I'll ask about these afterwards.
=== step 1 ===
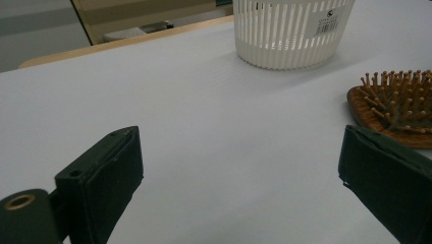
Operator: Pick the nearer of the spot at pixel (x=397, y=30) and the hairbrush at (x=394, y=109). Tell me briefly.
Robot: The hairbrush at (x=394, y=109), I think.
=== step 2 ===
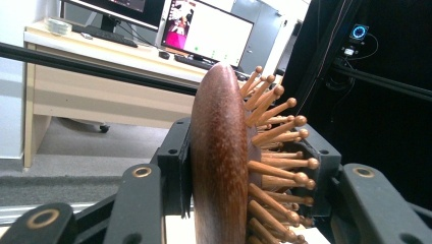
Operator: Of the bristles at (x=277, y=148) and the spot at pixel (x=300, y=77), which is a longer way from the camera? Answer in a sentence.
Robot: The spot at pixel (x=300, y=77) sits farther back.
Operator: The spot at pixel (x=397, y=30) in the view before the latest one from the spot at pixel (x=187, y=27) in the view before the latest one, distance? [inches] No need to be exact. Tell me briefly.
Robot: Around 15 inches, point to point.
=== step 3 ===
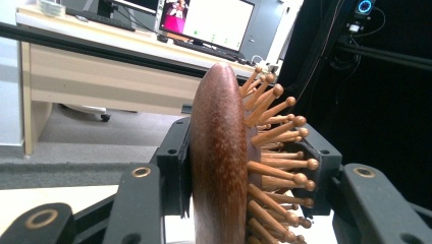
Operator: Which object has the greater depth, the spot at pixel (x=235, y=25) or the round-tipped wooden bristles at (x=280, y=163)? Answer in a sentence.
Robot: The spot at pixel (x=235, y=25) is deeper.
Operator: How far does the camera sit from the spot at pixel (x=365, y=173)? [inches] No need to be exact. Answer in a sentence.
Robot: I'd estimate 3 inches.
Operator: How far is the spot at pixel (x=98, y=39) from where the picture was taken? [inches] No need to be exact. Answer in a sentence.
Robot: It's roughly 41 inches from the lens.
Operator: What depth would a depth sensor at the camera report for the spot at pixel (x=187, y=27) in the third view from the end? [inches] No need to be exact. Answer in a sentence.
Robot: It's 19 inches away.
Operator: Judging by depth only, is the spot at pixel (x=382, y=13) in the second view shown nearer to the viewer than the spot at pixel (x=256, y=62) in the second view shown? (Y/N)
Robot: Y
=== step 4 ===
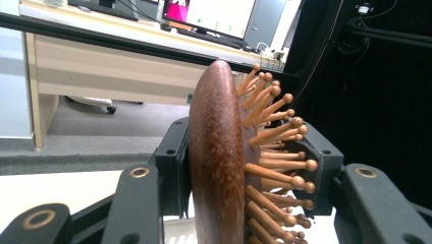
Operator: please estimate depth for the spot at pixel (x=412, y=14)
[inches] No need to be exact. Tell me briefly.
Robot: About 39 inches from the camera.
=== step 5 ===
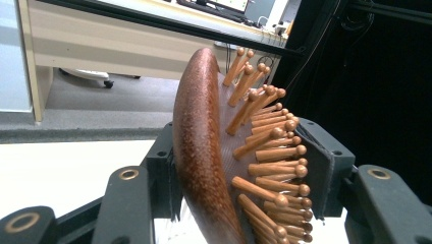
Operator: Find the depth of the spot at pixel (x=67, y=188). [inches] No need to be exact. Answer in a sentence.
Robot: The camera is 10 inches from the spot at pixel (x=67, y=188).
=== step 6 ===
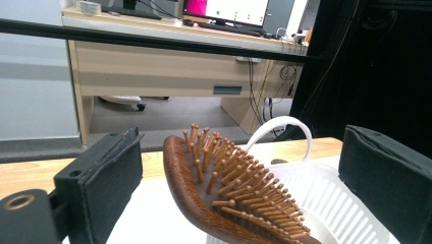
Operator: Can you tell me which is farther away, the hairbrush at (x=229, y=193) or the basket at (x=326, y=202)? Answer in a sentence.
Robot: The basket is the farther one.
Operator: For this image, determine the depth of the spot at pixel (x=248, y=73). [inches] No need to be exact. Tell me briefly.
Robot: About 60 inches.
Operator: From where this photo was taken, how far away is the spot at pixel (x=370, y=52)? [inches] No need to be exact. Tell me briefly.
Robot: 50 inches or so.
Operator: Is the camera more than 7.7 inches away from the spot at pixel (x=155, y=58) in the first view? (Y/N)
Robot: Y
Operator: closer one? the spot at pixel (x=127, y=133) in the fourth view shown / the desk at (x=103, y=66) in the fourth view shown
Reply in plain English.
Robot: The desk at (x=103, y=66) in the fourth view shown, by the look of it.
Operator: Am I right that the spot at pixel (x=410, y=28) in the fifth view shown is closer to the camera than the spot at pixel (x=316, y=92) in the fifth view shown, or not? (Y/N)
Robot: Y
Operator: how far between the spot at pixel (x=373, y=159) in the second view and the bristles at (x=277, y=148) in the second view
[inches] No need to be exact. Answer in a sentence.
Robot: The distance is about 52 inches.
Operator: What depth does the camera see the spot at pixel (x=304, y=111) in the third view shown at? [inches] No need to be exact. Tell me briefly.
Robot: Somewhere near 53 inches.
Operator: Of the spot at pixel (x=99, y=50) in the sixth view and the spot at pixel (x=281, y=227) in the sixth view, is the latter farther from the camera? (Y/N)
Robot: N
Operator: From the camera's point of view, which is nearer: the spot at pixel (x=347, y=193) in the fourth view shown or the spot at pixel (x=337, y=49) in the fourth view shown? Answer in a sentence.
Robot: That's the spot at pixel (x=347, y=193) in the fourth view shown.
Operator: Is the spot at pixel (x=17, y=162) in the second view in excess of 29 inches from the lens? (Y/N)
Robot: Y
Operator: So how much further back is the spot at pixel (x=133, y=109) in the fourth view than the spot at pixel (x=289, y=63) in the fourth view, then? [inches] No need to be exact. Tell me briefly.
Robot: 25 inches behind.
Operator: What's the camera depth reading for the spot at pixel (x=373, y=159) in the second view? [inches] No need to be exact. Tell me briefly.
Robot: 45 inches from the camera.
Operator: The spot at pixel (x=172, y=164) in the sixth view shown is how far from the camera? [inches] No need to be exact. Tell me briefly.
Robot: Looks like 5 inches.
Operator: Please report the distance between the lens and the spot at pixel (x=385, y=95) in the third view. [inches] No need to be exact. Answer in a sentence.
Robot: The camera is 43 inches from the spot at pixel (x=385, y=95) in the third view.
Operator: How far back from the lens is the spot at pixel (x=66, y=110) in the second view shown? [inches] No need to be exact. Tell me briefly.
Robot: Around 46 inches.
